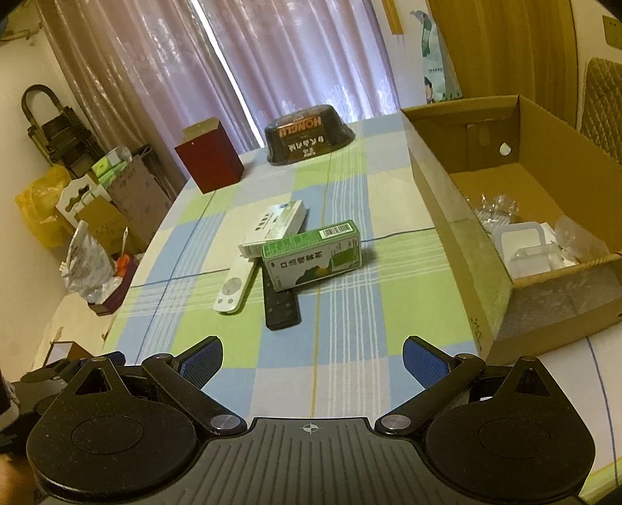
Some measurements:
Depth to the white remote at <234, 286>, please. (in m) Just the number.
0.396

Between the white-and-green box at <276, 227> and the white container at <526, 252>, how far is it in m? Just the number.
0.323

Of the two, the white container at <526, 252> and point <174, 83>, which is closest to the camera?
white container at <526, 252>

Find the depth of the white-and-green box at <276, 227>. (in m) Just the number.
0.411

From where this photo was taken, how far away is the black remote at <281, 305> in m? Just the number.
0.348

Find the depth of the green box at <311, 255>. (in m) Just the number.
0.337

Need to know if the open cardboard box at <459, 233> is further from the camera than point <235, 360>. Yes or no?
no

